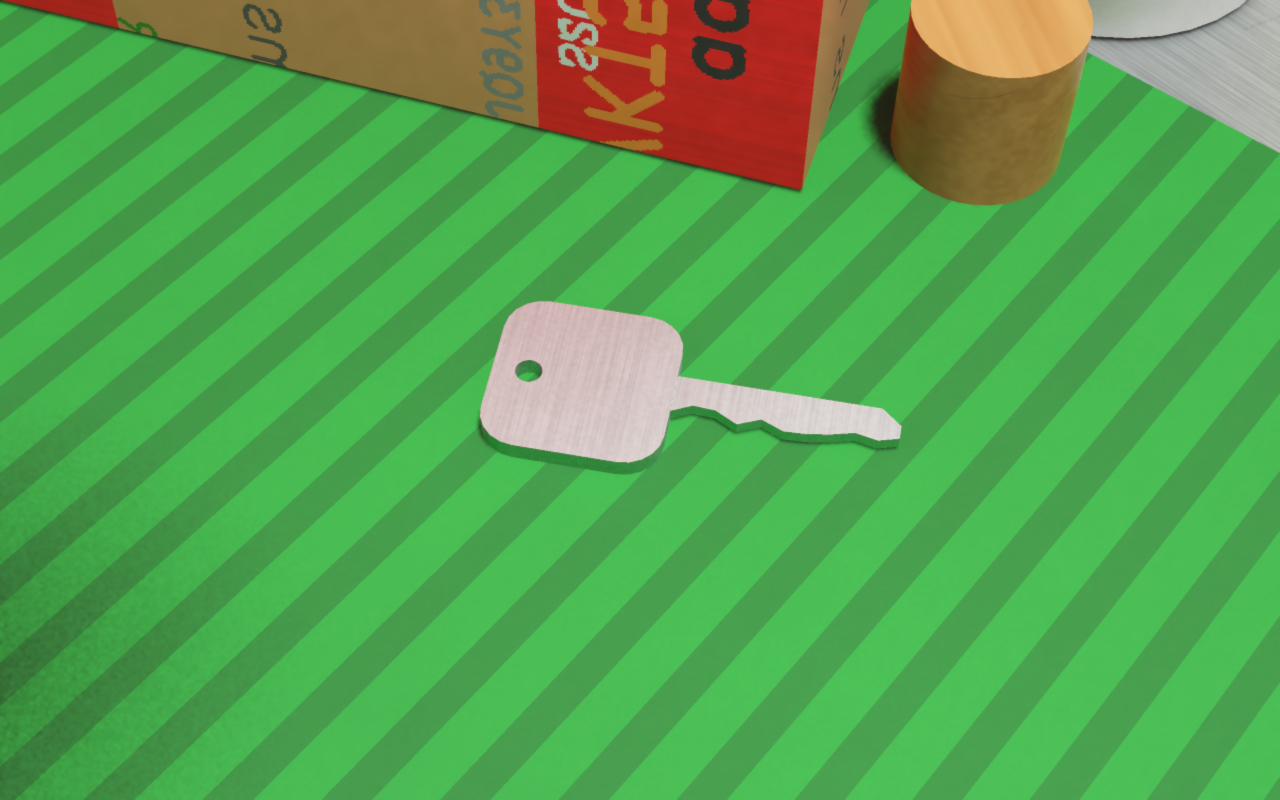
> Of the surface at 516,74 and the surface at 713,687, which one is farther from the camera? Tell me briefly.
My answer is the surface at 516,74.
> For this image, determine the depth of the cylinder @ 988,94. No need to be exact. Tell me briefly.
The camera is 31 centimetres from the cylinder @ 988,94.
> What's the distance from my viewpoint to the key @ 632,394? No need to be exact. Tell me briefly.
About 31 centimetres.
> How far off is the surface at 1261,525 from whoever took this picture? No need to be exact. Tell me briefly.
I'd estimate 30 centimetres.
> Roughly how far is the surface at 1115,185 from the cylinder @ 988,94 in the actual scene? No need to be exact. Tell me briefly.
Looks like 3 centimetres.
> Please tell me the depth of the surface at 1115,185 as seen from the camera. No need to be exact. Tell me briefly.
Its depth is about 34 centimetres.
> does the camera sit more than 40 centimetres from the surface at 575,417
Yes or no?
No.
